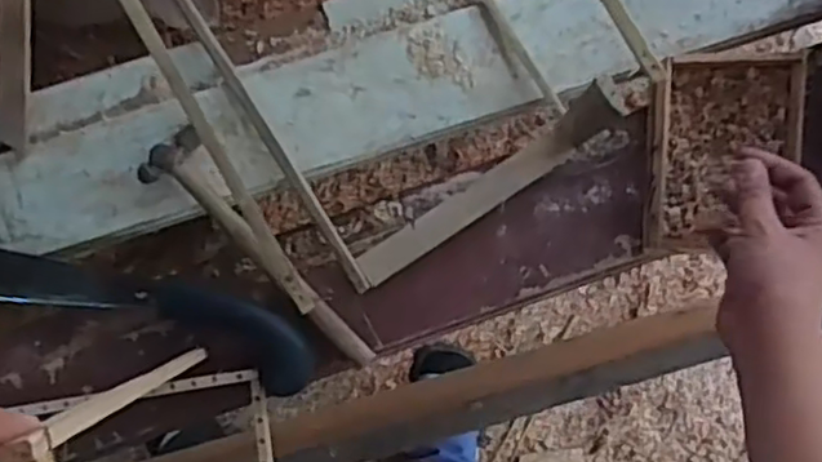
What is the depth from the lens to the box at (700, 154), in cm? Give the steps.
Edges: (703, 55), (703, 249)
True span across the line of sight ≈ 16.0 cm
Span in pixels = 249 - 55 = 194 px
Focal length ≈ 820 px
Depth = focal length × true span / span in pixels = 820 × 16.0 / 194 = 67.6 cm
